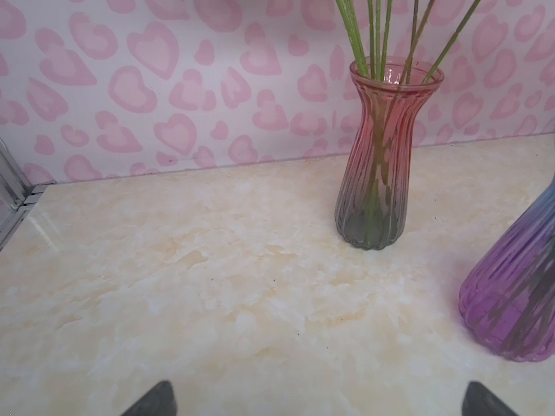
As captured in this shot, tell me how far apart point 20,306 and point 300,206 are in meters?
0.38

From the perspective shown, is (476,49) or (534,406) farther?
(476,49)

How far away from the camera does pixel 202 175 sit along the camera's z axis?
1.924 ft

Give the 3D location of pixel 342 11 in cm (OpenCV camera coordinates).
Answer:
(6.4, -17.5, 29.0)

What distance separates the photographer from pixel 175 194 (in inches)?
21.60

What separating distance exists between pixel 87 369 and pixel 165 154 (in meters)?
0.38

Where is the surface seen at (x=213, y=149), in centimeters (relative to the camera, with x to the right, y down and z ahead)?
(-12.2, -10.6, 61.8)

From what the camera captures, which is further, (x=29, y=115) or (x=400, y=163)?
(x=29, y=115)

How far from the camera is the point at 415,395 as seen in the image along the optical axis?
265mm

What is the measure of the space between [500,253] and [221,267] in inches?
12.95

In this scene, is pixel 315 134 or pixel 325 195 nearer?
pixel 325 195

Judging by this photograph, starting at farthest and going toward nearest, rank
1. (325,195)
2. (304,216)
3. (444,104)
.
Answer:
1. (444,104)
2. (325,195)
3. (304,216)

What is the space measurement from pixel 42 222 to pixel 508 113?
931mm

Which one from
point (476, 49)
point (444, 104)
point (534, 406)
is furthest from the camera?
point (444, 104)

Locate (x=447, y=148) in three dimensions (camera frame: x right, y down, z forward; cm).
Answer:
(37.4, -12.2, 61.3)

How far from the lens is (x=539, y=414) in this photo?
0.24 metres

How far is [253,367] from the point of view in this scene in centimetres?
30.5

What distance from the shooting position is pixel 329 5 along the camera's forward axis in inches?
19.77

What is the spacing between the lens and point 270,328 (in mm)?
336

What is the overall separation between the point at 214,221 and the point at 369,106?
11.31 inches

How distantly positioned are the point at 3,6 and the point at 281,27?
0.38 m

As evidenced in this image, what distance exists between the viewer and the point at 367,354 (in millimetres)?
300

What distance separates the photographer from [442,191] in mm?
502
